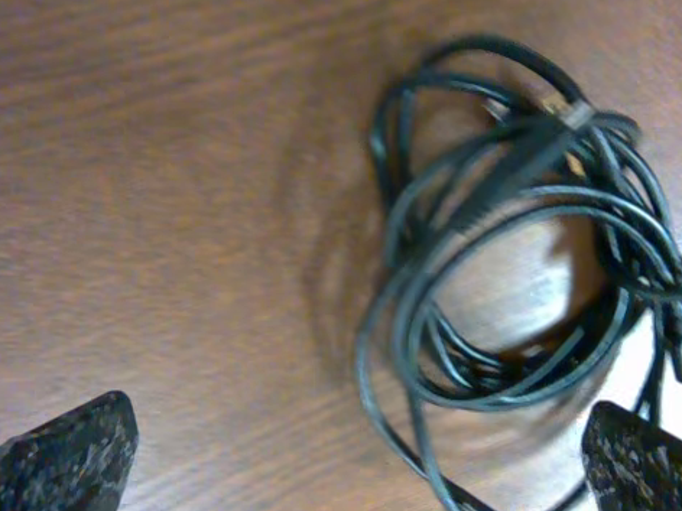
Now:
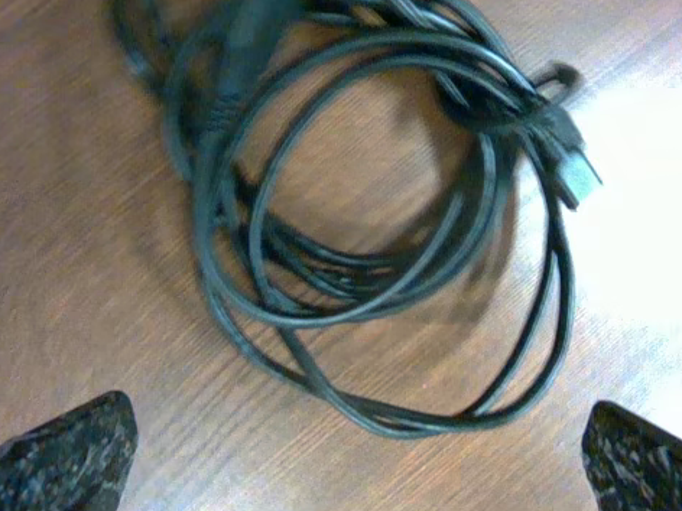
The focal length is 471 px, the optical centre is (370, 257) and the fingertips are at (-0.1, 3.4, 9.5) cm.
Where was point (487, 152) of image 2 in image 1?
[621, 305]
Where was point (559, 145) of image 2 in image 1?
out of view
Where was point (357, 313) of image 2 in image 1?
[472, 403]
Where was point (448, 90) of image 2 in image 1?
[610, 242]
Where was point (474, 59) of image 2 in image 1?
[649, 232]
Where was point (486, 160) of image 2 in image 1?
[617, 311]
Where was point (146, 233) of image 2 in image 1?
[316, 268]
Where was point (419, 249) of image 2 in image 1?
[532, 363]
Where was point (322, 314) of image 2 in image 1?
[442, 393]
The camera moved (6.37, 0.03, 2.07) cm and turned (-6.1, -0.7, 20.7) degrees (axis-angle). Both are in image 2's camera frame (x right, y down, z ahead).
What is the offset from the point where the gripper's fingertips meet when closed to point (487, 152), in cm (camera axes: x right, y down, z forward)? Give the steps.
Same point in image 1: (621, 305)
Lens distortion: small
Without the rotation = (621, 305) rotated by (6.1, 0.7, -20.7) degrees = (621, 162)
Parallax in x = 621 - 487 = 134 px
Pixels from centre = 621 - 370 = 251 px
Depth = (focal length · move right - pixels from centre · move ahead) / parallax = (471 · 6.37 - 251 · 2.07) / 134 = (3000.27 - 519.57) / 134 = 2480.7 / 134 = 18.5 cm
Right of the camera = (x - centre x) · depth / focal length = (487 - 370) · 18.5 / 471 = 4.6 cm
Down from the camera = (y - centre y) · depth / focal length = (152 - 257) · 18.5 / 471 = -4.1 cm
Offset = (right, down, depth) - fingertips = (4.6, -4.1, 18.5) - (-0.1, 3.4, 9.5) = (4.7, -7.5, 9.0) cm
Between the fingers? no
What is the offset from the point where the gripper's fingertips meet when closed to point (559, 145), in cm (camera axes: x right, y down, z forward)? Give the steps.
Same point in image 1: out of view, so can't triangulate
Estimated depth ≈ 17.4 cm
Right of the camera = (x - centre x) · depth / focal length = (559 - 370) · 17.4 / 471 = 7.0 cm
Down from the camera = (y - centre y) · depth / focal length = (145 - 257) · 17.4 / 471 = -4.1 cm
Offset = (right, down, depth) - fingertips = (7.0, -4.1, 17.4) - (-0.1, 3.4, 9.5) = (7.1, -7.5, 7.9) cm
Between the fingers? no
